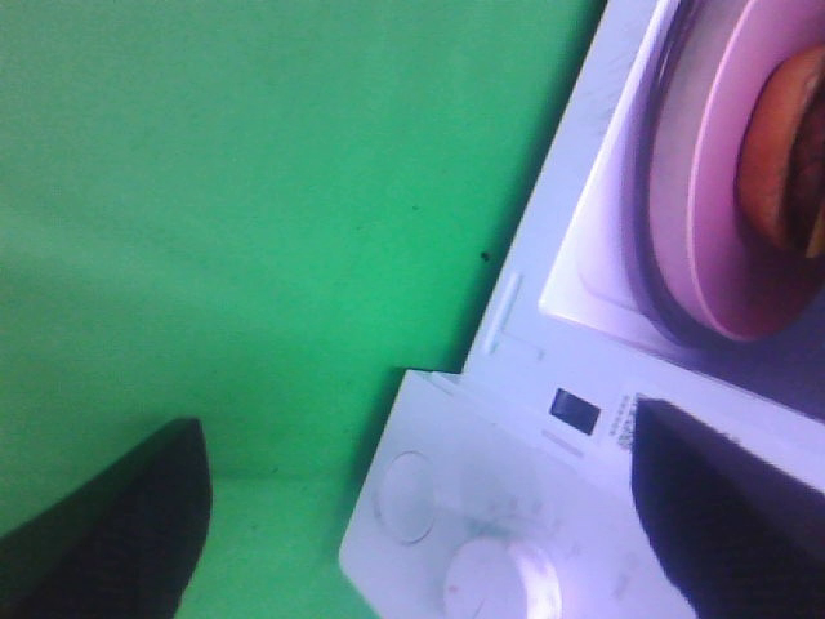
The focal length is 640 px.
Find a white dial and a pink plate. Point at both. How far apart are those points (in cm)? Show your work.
White dial: pixel (505, 577), depth ~ 21.0 cm
Pink plate: pixel (689, 232), depth ~ 26.5 cm
Gap in the image plane ~ 14.2 cm
Depth gap = 26.5 - 21.0 = 5.5 cm
Distance = sqrt(gap in the image plane**2 + depth gap**2) = sqrt(14.2**2 + 5.5**2) = 15.2 cm
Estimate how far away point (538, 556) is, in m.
0.218
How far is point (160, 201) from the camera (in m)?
0.222
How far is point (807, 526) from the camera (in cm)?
7.7
